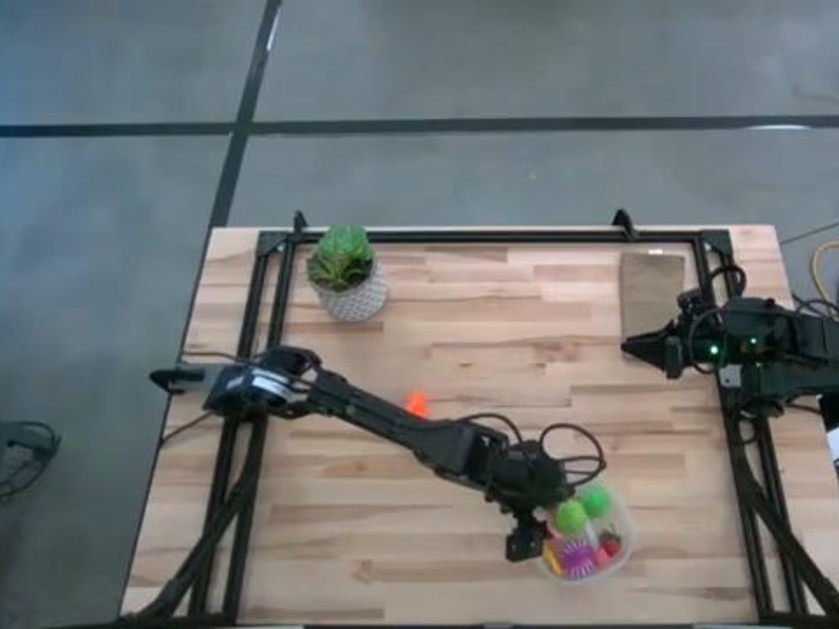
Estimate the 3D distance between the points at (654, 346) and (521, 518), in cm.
31.8
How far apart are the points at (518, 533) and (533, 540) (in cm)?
2.7
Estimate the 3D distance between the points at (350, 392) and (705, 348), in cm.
50.1
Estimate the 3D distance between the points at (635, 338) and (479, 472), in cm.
34.8
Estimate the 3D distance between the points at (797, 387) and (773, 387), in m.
0.037
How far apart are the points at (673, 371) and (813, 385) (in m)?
0.285
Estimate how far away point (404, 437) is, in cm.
70.3
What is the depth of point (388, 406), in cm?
70.5
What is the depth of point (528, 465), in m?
0.699
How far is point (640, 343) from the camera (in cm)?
84.0
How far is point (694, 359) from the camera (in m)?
0.818
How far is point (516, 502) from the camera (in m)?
0.791
